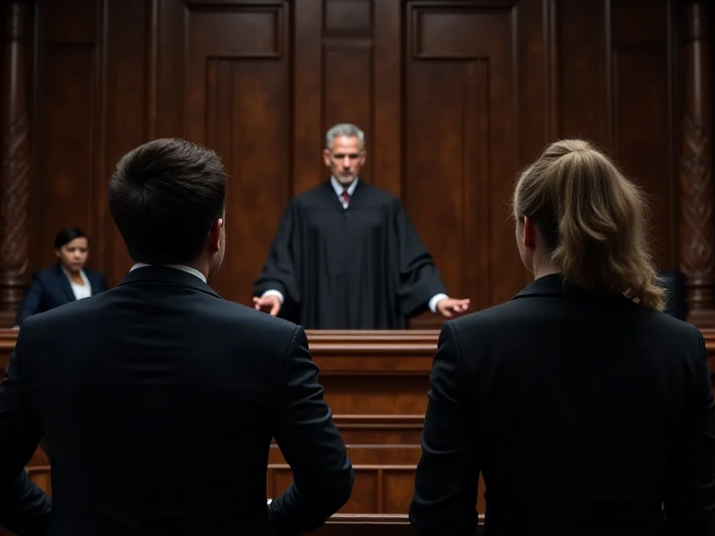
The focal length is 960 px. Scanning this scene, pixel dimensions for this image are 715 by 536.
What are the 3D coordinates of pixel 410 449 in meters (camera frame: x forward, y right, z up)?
(3.48, 0.19, -0.66)

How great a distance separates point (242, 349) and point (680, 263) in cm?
572

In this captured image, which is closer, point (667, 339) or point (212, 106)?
point (667, 339)

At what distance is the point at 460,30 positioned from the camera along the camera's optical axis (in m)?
6.84

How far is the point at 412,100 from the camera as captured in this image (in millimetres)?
6812

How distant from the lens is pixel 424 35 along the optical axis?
6.84m

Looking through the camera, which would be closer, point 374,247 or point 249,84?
point 374,247

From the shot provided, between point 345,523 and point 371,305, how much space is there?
3373 mm

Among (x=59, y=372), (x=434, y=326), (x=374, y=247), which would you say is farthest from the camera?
(x=434, y=326)

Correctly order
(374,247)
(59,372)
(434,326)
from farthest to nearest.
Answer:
(434,326), (374,247), (59,372)

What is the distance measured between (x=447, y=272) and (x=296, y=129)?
1.46 m

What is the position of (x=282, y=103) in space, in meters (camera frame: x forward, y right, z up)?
(6.82, -0.54, 1.17)

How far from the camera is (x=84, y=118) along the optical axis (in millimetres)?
6807

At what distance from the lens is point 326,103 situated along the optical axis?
6.72m

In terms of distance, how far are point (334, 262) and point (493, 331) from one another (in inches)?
166

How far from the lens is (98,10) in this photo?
22.3 ft

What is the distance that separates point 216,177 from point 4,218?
214 inches

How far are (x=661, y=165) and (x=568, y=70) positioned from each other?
0.94m

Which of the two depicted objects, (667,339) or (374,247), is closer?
(667,339)

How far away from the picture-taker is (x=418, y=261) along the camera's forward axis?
18.0 feet

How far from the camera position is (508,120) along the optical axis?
6788 mm

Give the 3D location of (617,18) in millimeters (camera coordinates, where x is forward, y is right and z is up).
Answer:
(6779, 1842, 1768)

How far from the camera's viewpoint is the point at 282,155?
22.3ft
